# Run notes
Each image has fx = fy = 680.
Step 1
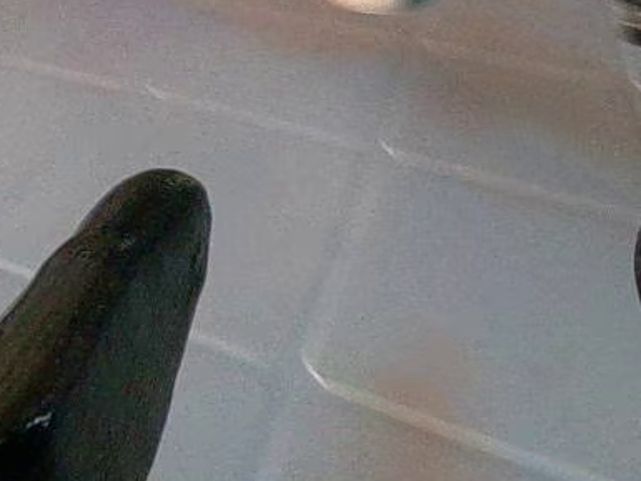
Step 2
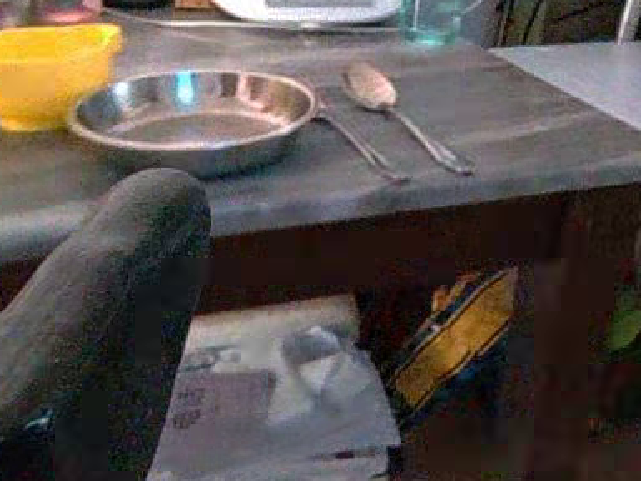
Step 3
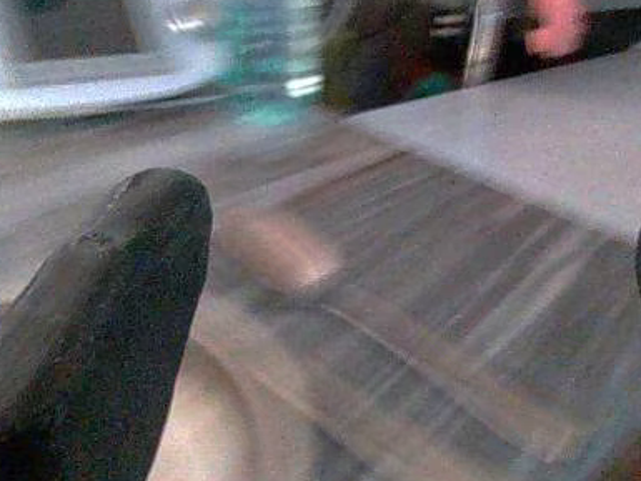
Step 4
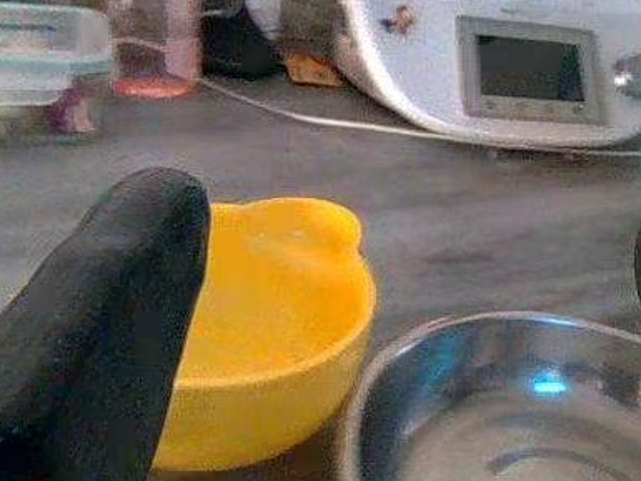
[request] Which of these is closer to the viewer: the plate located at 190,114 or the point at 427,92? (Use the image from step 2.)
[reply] The plate located at 190,114
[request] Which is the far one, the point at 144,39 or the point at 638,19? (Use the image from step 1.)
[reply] The point at 144,39
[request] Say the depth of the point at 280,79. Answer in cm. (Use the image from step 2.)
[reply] 49.3 cm
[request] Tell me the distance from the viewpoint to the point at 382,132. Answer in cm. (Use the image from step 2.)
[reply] 48.9 cm
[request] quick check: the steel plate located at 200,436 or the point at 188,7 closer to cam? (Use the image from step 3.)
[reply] The steel plate located at 200,436
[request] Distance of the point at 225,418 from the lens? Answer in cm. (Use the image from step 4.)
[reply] 19.0 cm
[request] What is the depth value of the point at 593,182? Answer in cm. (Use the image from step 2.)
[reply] 44.5 cm
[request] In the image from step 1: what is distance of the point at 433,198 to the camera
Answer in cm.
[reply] 23.8 cm
